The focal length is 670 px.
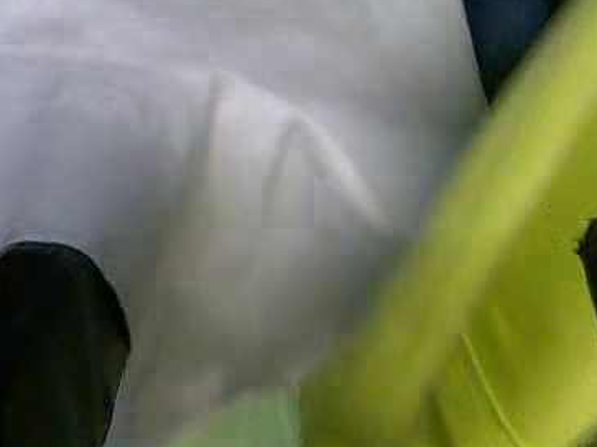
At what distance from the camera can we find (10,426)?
66 mm

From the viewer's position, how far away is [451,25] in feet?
0.432

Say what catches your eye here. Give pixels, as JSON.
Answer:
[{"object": "white cloth", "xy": [198, 168]}]

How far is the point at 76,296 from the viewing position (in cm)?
8.0

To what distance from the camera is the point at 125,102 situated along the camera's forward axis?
11.9cm

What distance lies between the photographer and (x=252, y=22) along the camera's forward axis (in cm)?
12.6

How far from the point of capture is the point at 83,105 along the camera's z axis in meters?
0.118

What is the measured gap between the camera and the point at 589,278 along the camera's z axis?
0.329ft
